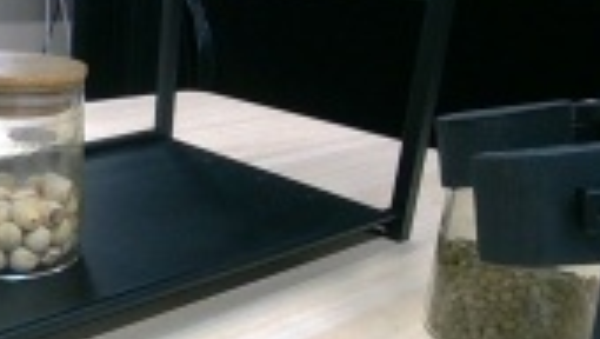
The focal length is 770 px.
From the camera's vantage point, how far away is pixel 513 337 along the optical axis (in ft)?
1.028

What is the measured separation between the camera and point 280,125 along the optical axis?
0.707m

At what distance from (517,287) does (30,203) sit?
19.9 cm

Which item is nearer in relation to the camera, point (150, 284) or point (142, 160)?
point (150, 284)

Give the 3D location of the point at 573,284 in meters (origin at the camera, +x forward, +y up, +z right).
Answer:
(0.315, -0.044, 0.102)

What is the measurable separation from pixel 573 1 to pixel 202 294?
0.639 m

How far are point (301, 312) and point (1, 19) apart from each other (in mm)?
1966

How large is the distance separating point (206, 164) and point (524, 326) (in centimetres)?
27.7

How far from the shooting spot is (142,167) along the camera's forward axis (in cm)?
51.0

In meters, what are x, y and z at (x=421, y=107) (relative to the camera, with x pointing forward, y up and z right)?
(0.417, 0.032, 0.060)

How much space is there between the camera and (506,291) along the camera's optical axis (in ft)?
1.020

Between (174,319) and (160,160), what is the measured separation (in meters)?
0.221

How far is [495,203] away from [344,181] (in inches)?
14.23

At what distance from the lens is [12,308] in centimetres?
29.0

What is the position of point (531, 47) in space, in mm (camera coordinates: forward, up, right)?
(890, 130, 241)

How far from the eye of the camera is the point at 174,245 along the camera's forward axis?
1.254ft

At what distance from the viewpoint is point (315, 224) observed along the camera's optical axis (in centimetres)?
43.9

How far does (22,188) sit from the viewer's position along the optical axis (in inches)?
12.32

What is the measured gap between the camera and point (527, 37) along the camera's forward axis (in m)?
0.891
